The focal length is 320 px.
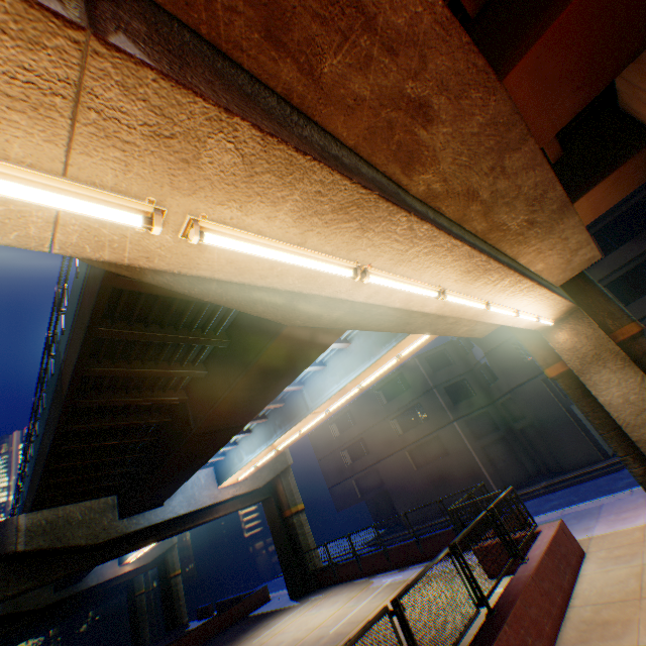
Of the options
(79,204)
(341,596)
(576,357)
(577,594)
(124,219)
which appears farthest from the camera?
(341,596)

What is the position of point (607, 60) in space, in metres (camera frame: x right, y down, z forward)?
(4.30, -3.97, 4.88)

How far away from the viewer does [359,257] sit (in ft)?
13.1

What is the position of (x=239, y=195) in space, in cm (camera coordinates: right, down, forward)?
(-68, -104, 262)

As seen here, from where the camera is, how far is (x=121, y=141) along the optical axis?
6.56 feet

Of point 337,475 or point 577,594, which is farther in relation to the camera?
point 337,475

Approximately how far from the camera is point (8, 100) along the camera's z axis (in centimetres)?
166

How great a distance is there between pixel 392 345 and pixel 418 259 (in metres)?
7.61

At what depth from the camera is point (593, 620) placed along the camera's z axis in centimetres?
652

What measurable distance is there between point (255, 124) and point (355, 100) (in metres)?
1.67

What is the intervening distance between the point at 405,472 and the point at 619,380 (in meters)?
21.3

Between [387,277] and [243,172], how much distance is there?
2.64 meters

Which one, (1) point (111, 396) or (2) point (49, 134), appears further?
(1) point (111, 396)

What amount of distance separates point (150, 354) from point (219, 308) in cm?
257

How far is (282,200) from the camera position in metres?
2.83

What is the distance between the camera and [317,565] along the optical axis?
71.2 ft

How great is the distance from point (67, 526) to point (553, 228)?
22.3 metres

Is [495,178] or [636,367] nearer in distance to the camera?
[495,178]

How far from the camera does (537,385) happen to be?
2186 cm

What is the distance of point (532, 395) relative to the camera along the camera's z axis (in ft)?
72.3

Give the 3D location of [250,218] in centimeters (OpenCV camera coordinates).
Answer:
(-64, -92, 285)

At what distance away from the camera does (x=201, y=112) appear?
6.70 ft

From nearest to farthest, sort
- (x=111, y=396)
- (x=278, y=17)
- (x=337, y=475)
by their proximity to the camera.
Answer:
(x=278, y=17) → (x=111, y=396) → (x=337, y=475)
